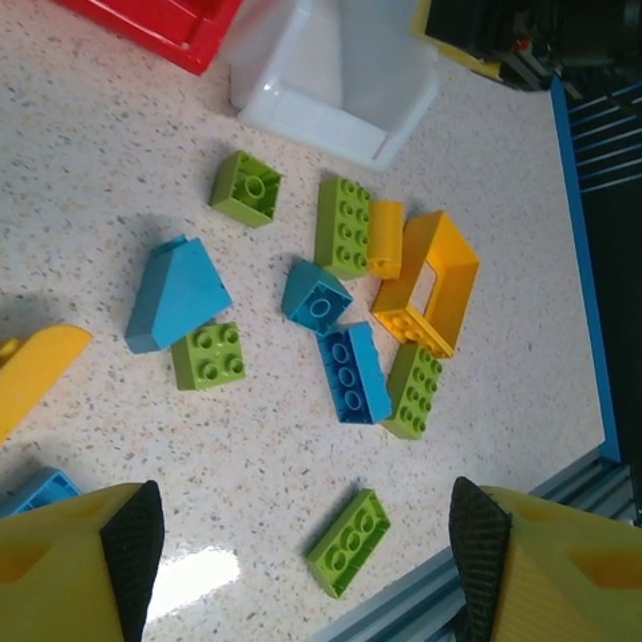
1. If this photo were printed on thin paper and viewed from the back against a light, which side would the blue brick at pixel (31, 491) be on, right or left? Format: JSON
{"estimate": "right"}
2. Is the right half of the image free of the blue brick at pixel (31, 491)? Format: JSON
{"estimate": "yes"}
